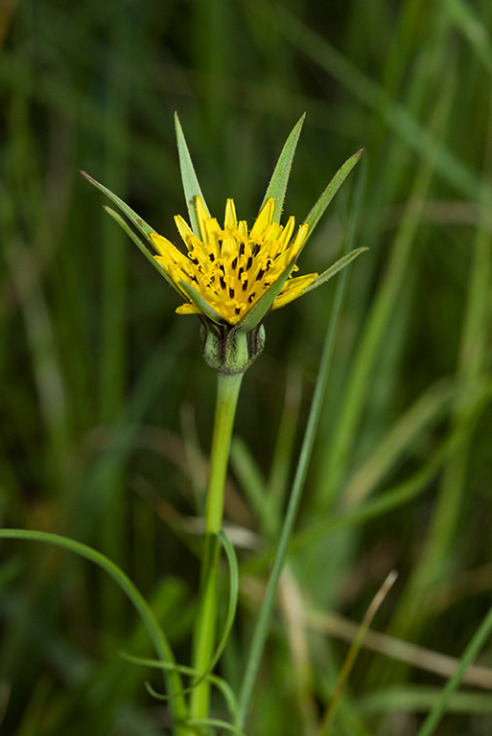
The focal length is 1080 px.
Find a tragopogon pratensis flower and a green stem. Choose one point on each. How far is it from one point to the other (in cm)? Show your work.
Tragopogon pratensis flower: pixel (236, 258), depth ≈ 17.9 cm
Green stem: pixel (210, 536), depth ≈ 18.0 cm
Gap in the image plane ≈ 4.6 cm
Depth gap = 18.0 − 17.9 = 0.1 cm
Total distance = √(gap in the image plane² + depth gap²) = √(4.6² + 0.1²) = 4.6 cm
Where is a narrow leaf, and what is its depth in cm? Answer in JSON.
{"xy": [188, 176], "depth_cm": 18.0}
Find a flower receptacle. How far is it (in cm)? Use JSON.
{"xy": [231, 347], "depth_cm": 17.3}
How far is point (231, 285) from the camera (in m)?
0.177
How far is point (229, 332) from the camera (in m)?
0.172
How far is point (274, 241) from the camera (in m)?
0.182
